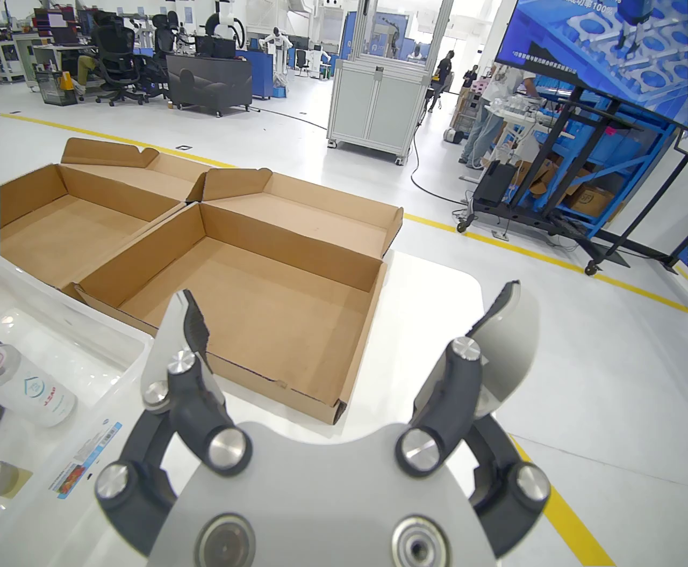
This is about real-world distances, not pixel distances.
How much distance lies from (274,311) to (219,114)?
11.992 feet

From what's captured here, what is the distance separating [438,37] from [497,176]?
1175mm

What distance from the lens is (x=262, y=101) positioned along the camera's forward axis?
159.29 inches

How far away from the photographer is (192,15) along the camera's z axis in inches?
120.82

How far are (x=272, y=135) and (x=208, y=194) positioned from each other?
2.80 m

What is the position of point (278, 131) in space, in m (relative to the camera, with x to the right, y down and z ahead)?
(-0.666, -1.656, 2.959)

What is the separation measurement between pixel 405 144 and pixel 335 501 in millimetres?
2819

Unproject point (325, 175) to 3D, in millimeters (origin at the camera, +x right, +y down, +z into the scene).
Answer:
(-83, -842, 2202)

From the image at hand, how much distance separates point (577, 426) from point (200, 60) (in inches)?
168.87

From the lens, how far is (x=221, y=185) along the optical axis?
45.8cm

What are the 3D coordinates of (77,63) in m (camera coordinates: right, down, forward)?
(-3.395, -2.780, 3.008)

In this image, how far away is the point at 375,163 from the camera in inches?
102.39

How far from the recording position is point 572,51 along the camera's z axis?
1029mm

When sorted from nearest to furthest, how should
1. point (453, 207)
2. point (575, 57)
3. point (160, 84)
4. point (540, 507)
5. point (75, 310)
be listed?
1. point (540, 507)
2. point (75, 310)
3. point (575, 57)
4. point (453, 207)
5. point (160, 84)

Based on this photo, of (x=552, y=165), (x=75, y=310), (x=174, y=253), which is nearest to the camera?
(x=75, y=310)

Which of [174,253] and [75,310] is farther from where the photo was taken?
[174,253]

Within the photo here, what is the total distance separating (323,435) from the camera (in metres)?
0.26

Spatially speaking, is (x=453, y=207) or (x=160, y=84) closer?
(x=453, y=207)

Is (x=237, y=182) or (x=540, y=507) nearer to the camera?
(x=540, y=507)

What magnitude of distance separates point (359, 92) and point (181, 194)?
2428mm

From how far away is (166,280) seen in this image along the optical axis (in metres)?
0.38

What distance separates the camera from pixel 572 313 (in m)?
1.33

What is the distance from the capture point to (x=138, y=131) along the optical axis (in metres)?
2.46
